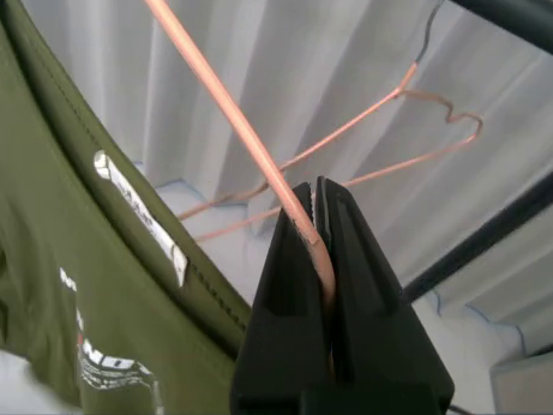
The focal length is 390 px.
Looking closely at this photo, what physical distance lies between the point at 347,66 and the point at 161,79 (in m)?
0.51

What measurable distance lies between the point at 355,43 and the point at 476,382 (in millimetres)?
1231

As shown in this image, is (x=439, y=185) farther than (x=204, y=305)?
Yes

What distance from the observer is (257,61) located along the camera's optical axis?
960 mm

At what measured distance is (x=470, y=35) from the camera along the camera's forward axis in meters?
0.82

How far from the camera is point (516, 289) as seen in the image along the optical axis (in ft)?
4.53

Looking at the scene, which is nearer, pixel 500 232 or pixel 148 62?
pixel 500 232

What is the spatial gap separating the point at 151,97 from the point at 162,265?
1087mm

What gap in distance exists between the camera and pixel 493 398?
133.9 centimetres

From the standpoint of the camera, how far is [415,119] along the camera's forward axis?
1.01 m

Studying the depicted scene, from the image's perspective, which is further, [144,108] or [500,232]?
[144,108]

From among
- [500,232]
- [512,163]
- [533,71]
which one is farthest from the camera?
[512,163]

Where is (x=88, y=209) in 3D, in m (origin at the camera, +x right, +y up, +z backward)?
(-0.078, -0.001, -0.160)

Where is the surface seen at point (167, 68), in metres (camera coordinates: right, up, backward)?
(-0.293, 0.372, -1.040)

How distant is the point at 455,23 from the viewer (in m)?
0.80

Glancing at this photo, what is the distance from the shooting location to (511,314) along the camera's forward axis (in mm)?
1488

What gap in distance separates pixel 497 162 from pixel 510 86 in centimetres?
23.2

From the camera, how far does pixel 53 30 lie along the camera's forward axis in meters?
1.08

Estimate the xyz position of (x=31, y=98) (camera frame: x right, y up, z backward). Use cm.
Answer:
(-10.4, 4.6, -16.5)

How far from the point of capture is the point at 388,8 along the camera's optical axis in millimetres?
811

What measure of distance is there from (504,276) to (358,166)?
0.71 m

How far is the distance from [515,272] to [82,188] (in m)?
1.48

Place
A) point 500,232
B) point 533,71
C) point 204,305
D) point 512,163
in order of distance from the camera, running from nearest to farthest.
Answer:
point 204,305 → point 500,232 → point 533,71 → point 512,163
